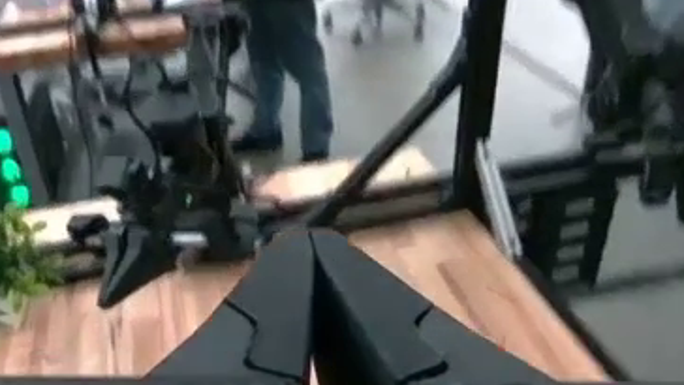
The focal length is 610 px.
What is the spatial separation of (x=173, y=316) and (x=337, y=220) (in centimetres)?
26.5

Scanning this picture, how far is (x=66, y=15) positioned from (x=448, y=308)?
155.5cm

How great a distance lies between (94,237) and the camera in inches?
25.64

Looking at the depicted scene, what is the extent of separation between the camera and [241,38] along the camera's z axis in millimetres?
905

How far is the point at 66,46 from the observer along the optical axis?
1.626m

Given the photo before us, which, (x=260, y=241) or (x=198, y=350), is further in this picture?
(x=260, y=241)

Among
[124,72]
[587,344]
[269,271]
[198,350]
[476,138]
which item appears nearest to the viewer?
[198,350]

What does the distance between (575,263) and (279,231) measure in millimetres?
481

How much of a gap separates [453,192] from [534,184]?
11.9 centimetres

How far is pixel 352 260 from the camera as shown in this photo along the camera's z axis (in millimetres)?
92

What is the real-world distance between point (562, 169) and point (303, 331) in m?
0.934

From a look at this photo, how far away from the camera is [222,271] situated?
810 mm

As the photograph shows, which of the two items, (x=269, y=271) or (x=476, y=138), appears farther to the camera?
(x=476, y=138)

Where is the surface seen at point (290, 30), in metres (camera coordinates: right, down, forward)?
(-0.190, -0.587, 2.175)

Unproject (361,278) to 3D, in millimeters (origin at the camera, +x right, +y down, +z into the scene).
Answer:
(2, 12, 85)

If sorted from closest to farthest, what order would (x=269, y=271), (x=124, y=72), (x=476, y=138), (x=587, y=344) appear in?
(x=269, y=271) → (x=587, y=344) → (x=476, y=138) → (x=124, y=72)

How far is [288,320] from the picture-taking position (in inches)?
2.80

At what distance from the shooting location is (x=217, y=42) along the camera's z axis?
800 millimetres

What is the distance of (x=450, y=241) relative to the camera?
852 mm

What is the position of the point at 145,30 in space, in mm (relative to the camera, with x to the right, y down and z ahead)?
(-546, -450, 1617)

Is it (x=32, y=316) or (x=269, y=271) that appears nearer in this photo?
(x=269, y=271)

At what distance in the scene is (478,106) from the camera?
2.714 feet

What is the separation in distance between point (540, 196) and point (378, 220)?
23.9 cm
